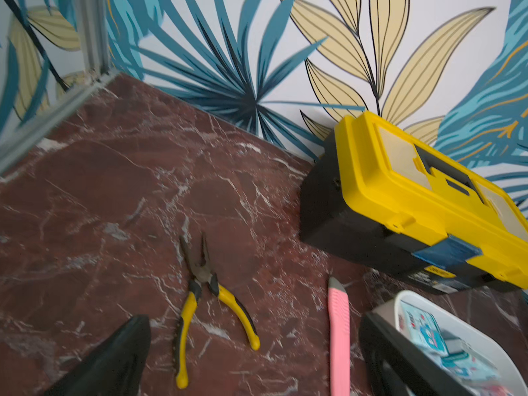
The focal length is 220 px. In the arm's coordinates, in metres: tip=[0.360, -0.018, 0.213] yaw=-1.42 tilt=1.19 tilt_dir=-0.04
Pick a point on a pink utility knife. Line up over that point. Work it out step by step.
Pink utility knife: at (337, 296)
Where the gripper would land: (176, 359)
Error right in the picture ≈ 0.225 m
Error up in the picture ≈ 0.082 m
Picture right, in the arm's axes = (cos(yaw), sin(yaw)) = (cos(-1.42), sin(-1.42)) = (0.150, -0.989)
Picture up, in the arm's axes = (-sin(yaw), cos(yaw)) = (0.989, 0.150)
Move = error right * picture right + error up * picture up = 0.225 * (0.150, -0.989) + 0.082 * (0.989, 0.150) = (0.115, -0.210) m
Target = tip + move = (0.360, -0.018) + (0.115, -0.210) = (0.475, -0.228) m
Length of the move = sqrt(0.115^2 + (-0.210)^2) = 0.239 m
Lined up before moving (within 0.02 m)? 0.239 >= 0.02, so no
